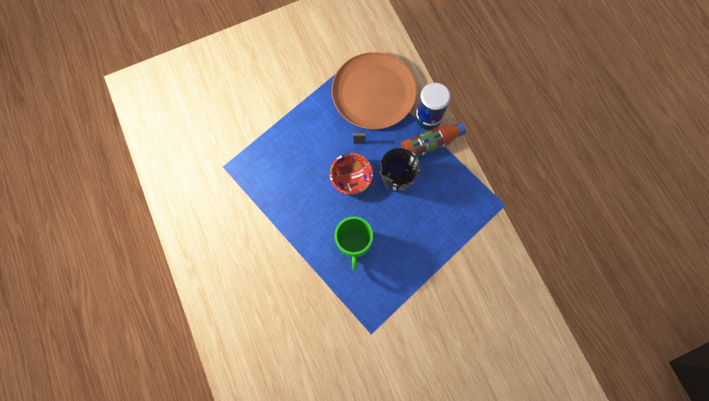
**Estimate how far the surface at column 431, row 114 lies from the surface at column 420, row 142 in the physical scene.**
7.0 cm

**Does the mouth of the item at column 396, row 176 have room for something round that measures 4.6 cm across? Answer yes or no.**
Yes

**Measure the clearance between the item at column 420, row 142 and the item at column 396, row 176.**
0.9 cm

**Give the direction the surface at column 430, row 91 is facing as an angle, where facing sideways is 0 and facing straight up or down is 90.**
89 degrees

